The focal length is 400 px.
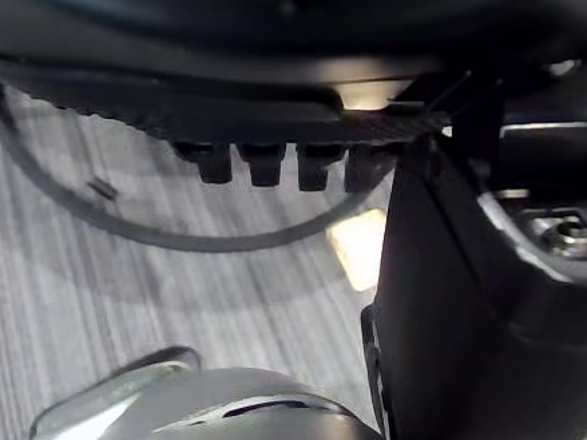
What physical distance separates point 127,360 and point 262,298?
204 millimetres

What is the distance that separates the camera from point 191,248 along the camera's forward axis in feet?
2.013

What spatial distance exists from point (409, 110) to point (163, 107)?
0.127 feet

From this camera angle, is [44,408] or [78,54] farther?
[44,408]

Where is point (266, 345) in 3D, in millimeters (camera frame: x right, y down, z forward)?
(-40, 186, 589)

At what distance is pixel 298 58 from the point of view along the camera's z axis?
0.051 meters

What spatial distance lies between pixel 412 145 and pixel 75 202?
0.639 metres

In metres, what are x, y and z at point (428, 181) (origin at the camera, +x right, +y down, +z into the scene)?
(0.021, -0.006, 0.062)

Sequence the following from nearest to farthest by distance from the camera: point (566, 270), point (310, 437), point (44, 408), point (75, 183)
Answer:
1. point (566, 270)
2. point (310, 437)
3. point (44, 408)
4. point (75, 183)

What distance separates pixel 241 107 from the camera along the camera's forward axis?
0.063 metres

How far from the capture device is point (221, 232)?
2.048 feet

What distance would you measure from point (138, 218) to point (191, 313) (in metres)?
0.168

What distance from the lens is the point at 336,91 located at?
5.7cm

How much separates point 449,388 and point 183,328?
562mm

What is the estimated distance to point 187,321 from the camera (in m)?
0.580

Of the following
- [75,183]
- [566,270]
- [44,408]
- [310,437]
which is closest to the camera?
[566,270]

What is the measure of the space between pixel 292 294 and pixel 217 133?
0.561 meters

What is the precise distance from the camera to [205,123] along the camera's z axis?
7.0 cm

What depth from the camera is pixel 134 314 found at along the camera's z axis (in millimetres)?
570

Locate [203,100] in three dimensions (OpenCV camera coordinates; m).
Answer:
(-0.014, -0.018, 0.061)

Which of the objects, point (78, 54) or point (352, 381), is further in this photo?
point (352, 381)

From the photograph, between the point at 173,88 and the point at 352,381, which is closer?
the point at 173,88

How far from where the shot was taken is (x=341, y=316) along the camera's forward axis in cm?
62.2
